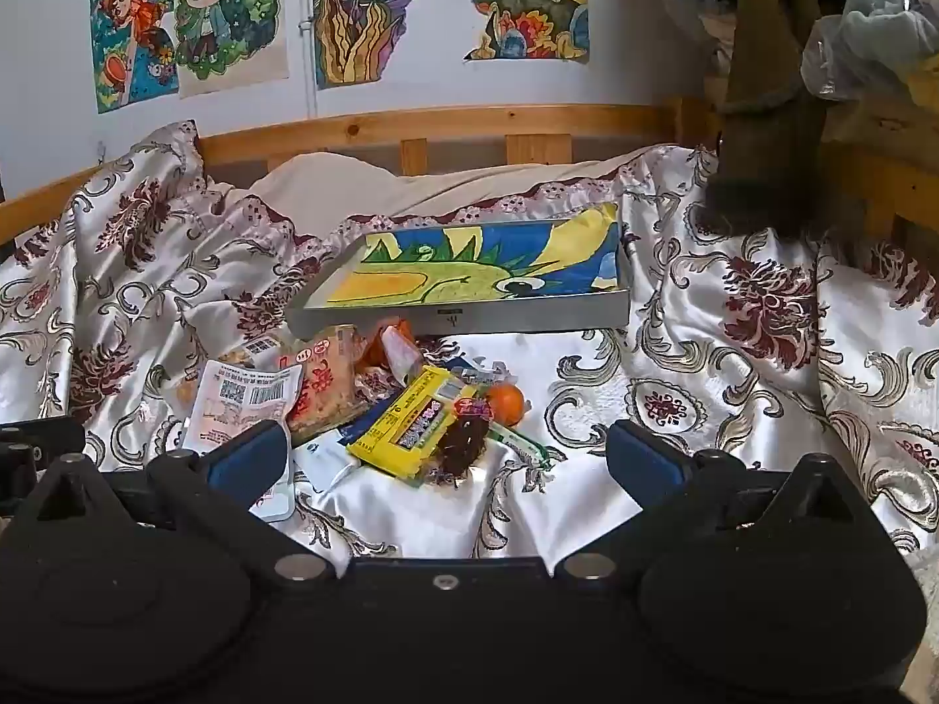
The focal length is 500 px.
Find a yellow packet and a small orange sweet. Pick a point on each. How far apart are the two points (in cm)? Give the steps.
Yellow packet: pixel (398, 444), depth ≈ 33.2 cm
Small orange sweet: pixel (504, 397), depth ≈ 37.2 cm
Offset across the image ≈ 8.2 cm
Depth offset = 37.2 − 33.2 = 4.0 cm
Distance = √(offset across the image² + depth offset²) = √(8.2² + 4.0²) = 9.1 cm
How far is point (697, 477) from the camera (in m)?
0.078
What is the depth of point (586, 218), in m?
0.633
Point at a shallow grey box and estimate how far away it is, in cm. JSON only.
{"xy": [556, 313], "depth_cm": 43.9}
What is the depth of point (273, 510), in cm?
28.7
